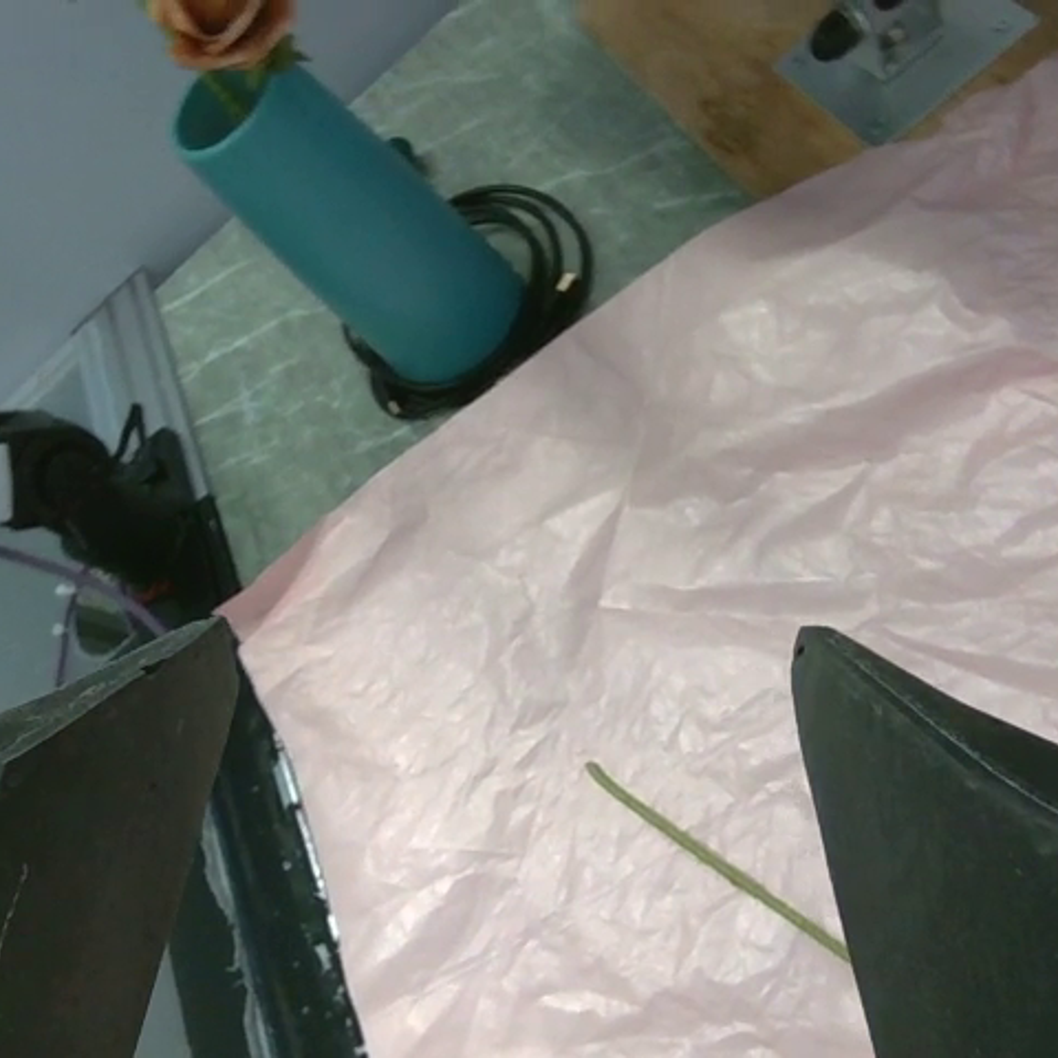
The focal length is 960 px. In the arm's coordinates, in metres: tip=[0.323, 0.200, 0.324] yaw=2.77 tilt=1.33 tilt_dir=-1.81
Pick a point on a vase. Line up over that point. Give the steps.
Vase: at (322, 188)
Going straight down, the gripper lands at: (893, 837)
Offset right in the image: about -0.196 m
Offset up in the image: about 0.299 m
Image right, in the arm's axes = (cos(yaw), sin(yaw)) = (cos(2.77), sin(2.77)) = (-0.932, 0.363)
Image up, in the arm's axes = (-sin(yaw), cos(yaw)) = (-0.363, -0.932)
Move = offset right * image right + offset up * image up = -0.196 * (-0.932, 0.363) + 0.299 * (-0.363, -0.932) = (0.074, -0.350) m
Target = tip + move = (0.323, 0.200) + (0.074, -0.350) = (0.397, -0.150) m
Distance to move = sqrt(0.074^2 + (-0.350)^2) = 0.358 m
Lined up already (within 0.02 m)? 0.358 >= 0.02, so no
